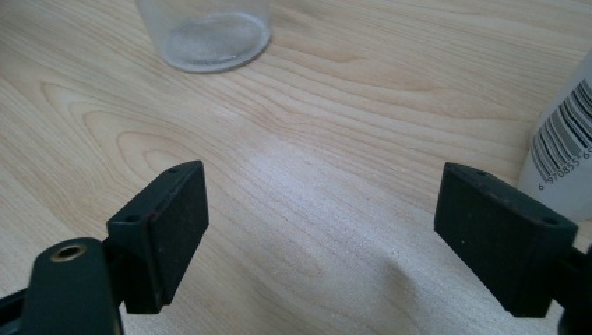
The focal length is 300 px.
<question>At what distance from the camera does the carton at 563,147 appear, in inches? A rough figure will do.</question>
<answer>Its depth is about 4in.</answer>
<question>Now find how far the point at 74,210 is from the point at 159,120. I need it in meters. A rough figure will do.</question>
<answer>Around 0.06m.</answer>
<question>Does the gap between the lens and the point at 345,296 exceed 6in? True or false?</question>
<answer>false</answer>
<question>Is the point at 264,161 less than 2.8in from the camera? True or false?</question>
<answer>false</answer>
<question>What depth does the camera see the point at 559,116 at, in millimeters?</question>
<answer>I'd estimate 114mm.</answer>
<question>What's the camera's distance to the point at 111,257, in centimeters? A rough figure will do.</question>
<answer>Close to 6cm.</answer>
